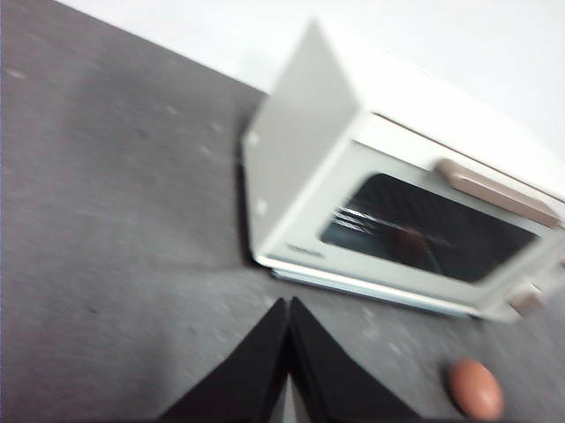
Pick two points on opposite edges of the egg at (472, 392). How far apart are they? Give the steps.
Real size ≈ 4.7 cm
Endpoints: (455, 401), (496, 381)
Apparent size = √((496 - 455)² + (401 - 381)²) = 46 px
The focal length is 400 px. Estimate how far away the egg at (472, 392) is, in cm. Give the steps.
Distance = focal length · real size / apparent size = 400 · 4.7 / 46 = 40.9 cm
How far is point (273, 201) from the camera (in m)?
0.359
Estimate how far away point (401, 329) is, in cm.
44.8
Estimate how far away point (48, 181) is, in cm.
35.0
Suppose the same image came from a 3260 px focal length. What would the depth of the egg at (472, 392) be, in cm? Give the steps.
Distance = focal length · real size / apparent size = 3260 · 4.7 / 46 = 333.1 cm
